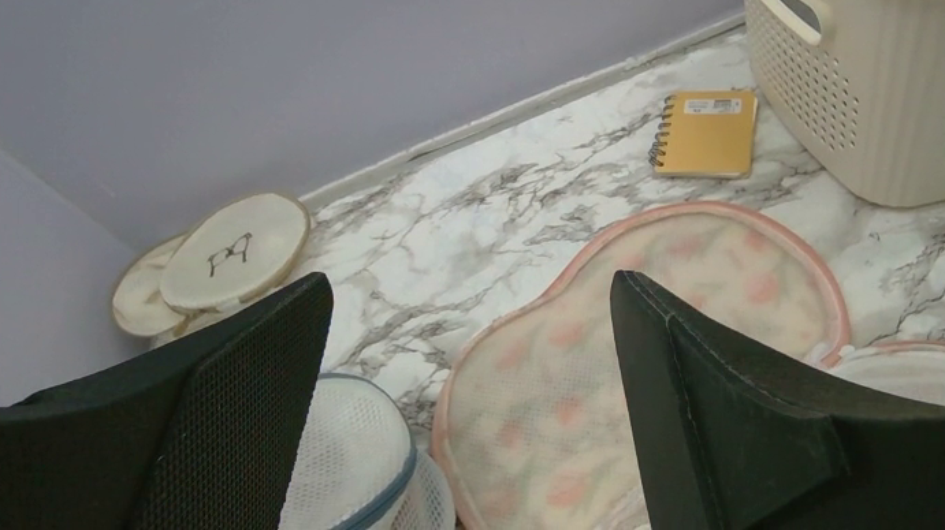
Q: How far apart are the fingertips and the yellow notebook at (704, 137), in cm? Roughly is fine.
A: approx 44 centimetres
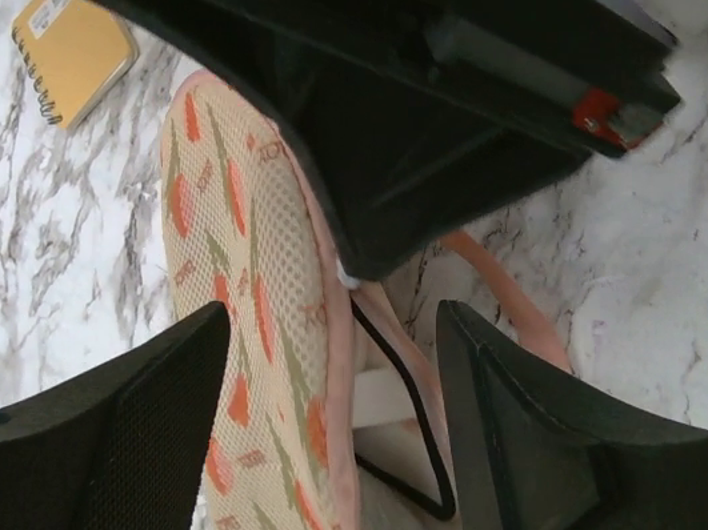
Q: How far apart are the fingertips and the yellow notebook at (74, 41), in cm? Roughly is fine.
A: approx 34 centimetres
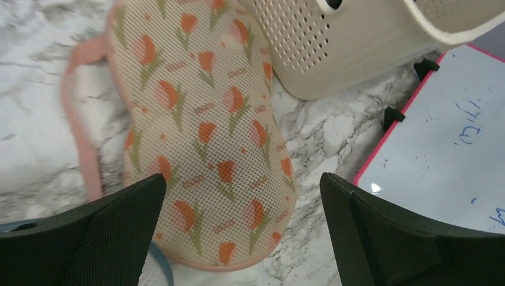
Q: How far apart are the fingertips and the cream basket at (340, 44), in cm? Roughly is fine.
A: approx 18 centimetres
